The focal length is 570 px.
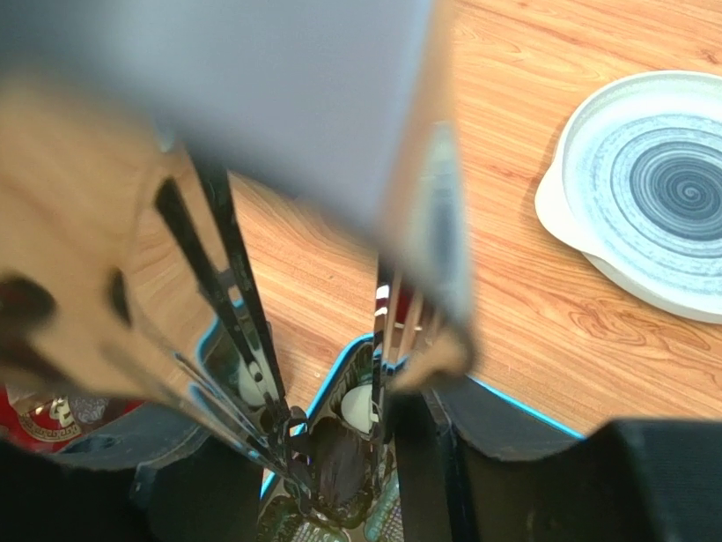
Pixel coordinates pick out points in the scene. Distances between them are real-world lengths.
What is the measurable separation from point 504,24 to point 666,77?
12.9 centimetres

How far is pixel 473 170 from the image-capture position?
1.330 ft

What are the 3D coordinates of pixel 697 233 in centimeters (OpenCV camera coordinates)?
(21.5, -2.4, 37.4)

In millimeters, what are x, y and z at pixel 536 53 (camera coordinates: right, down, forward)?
(138, -171, 455)

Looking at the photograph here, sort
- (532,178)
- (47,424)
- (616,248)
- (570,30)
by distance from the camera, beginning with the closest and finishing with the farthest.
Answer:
(47,424)
(616,248)
(532,178)
(570,30)

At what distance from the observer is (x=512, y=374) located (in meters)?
0.342

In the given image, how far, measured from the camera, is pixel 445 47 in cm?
45.5

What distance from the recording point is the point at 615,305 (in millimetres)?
362

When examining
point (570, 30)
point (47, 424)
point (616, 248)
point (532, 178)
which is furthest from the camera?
point (570, 30)

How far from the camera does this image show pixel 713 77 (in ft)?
1.361

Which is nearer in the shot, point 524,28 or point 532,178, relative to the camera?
point 532,178

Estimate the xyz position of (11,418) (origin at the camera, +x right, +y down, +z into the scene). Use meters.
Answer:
(-0.206, 0.087, 0.322)

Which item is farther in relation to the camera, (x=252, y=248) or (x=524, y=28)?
(x=524, y=28)

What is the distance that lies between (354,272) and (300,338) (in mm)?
56

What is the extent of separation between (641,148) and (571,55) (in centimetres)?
10.3

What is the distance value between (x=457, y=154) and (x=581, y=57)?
0.140m

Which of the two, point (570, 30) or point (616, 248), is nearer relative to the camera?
point (616, 248)

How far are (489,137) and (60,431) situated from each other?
1.127 feet

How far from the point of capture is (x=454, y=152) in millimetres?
411

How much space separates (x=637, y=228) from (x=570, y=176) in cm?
5.4

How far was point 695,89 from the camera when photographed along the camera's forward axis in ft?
1.365

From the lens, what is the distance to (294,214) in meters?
0.390

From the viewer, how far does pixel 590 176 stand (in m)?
0.391
